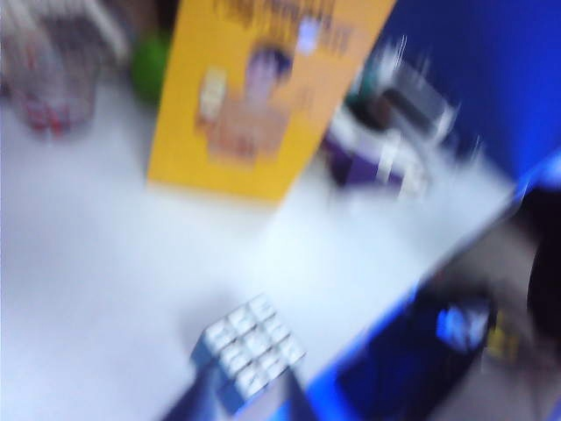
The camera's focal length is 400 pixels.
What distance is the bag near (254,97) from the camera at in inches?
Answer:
13.6
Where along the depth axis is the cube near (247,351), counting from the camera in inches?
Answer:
11.3
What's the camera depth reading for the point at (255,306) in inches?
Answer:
12.2
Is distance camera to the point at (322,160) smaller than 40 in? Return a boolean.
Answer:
True
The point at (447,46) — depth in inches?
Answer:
27.4
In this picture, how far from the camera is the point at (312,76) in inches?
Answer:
13.3
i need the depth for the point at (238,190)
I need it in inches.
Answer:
17.4
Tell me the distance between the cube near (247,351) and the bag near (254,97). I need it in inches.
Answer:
8.2
